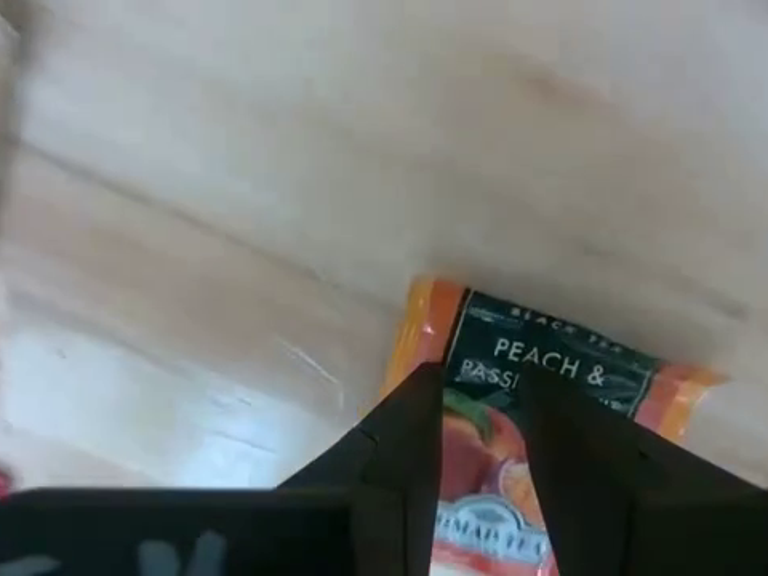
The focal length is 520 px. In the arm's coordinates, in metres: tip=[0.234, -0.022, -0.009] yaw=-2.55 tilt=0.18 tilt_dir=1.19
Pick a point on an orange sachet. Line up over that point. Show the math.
Orange sachet: pixel (468, 455)
Where the gripper would land: (483, 380)
Error right in the image ≈ -0.002 m
Error up in the image ≈ -0.016 m
Image right, in the arm's axes = (cos(yaw), sin(yaw)) = (cos(-2.55), sin(-2.55)) = (-0.830, -0.558)
Image up, in the arm's axes = (-sin(yaw), cos(yaw)) = (0.558, -0.830)
Move = error right · image right + error up · image up = -0.002 · (-0.830, -0.558) + (-0.016) · (0.558, -0.830) = (-0.007, 0.014) m
New position = tip + move = (0.234, -0.022) + (-0.007, 0.014) = (0.227, -0.008) m
Length of the move = √((-0.007)² + 0.014²) = 0.016 m
Lined up already (within 0.02 m)? 0.016 < 0.02, so yes
